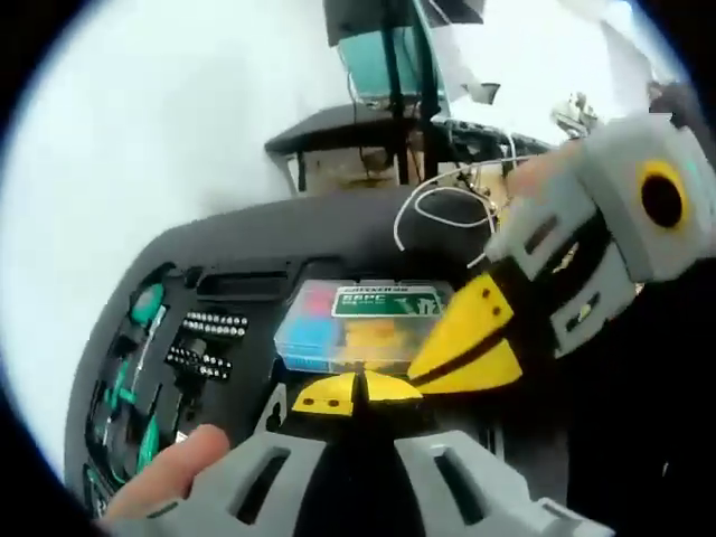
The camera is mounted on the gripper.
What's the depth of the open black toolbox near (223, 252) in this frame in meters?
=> 0.255
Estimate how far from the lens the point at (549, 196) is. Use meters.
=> 0.078
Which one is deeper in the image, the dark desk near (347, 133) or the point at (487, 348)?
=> dark desk near (347, 133)
